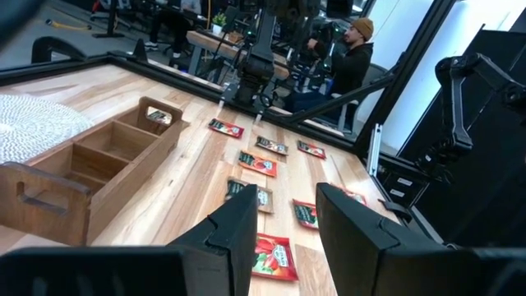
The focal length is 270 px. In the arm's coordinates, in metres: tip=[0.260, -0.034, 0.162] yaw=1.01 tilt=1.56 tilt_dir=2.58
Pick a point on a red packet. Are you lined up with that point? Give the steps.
Red packet: at (273, 265)
Spot straight below the gripper: below the image
Offset right in the image ≈ 0.062 m
Offset up in the image ≈ 0.140 m
Image right, in the arm's axes = (cos(yaw), sin(yaw)) = (cos(1.01), sin(1.01)) = (0.532, 0.847)
Image up, in the arm's axes = (-sin(yaw), cos(yaw)) = (-0.847, 0.532)
Move = offset right * image right + offset up * image up = 0.062 * (0.532, 0.847) + 0.140 * (-0.847, 0.532) = (-0.086, 0.127) m
Goal = tip + move = (0.260, -0.034) + (-0.086, 0.127) = (0.174, 0.093) m
Distance to move = sqrt((-0.086)^2 + 0.127^2) = 0.153 m
Lined up (within 0.02 m)? 0.153 >= 0.02, so no
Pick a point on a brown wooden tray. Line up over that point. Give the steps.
Brown wooden tray: at (66, 191)
Spot straight below the gripper: below the image
Offset right in the image ≈ -0.139 m
Offset up in the image ≈ 0.090 m
Image right, in the arm's axes = (cos(yaw), sin(yaw)) = (cos(1.01), sin(1.01)) = (0.532, 0.847)
Image up, in the arm's axes = (-sin(yaw), cos(yaw)) = (-0.847, 0.532)
Move = offset right * image right + offset up * image up = -0.139 * (0.532, 0.847) + 0.090 * (-0.847, 0.532) = (-0.150, -0.070) m
Goal = tip + move = (0.260, -0.034) + (-0.150, -0.070) = (0.110, -0.104) m
Distance to move = sqrt((-0.150)^2 + (-0.070)^2) = 0.166 m
Lined up already (within 0.02 m)? 0.166 >= 0.02, so no
